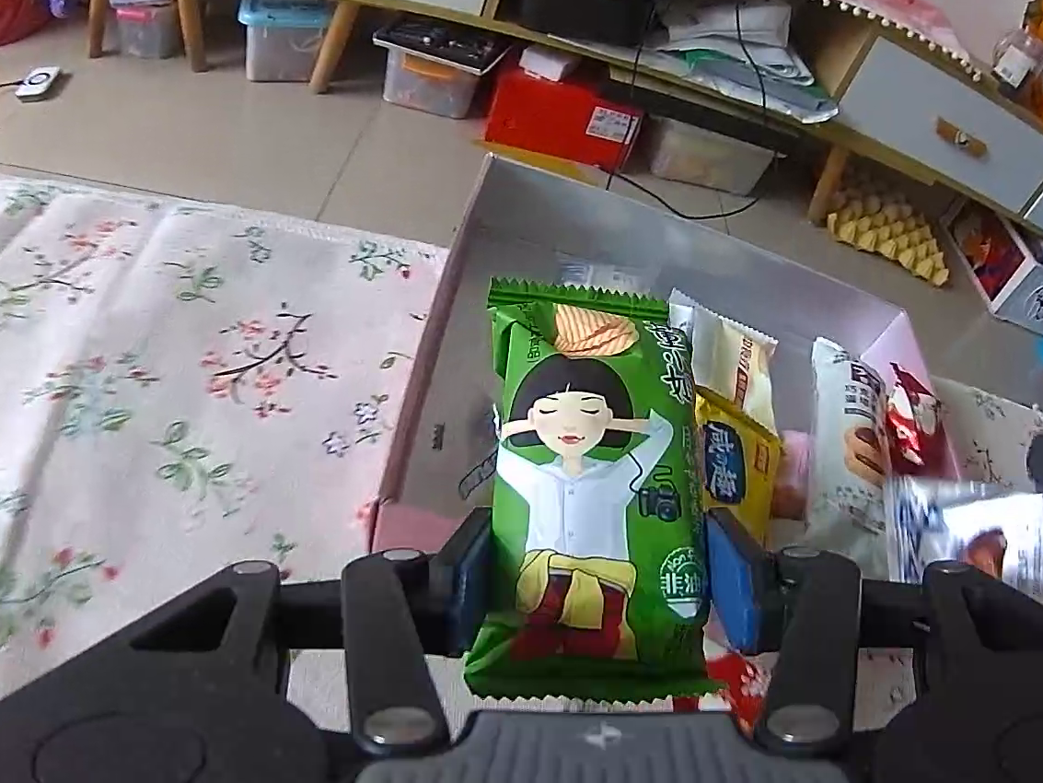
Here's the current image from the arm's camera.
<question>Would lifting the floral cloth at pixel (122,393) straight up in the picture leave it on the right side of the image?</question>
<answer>no</answer>
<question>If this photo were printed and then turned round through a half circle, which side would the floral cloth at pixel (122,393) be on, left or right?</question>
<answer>right</answer>
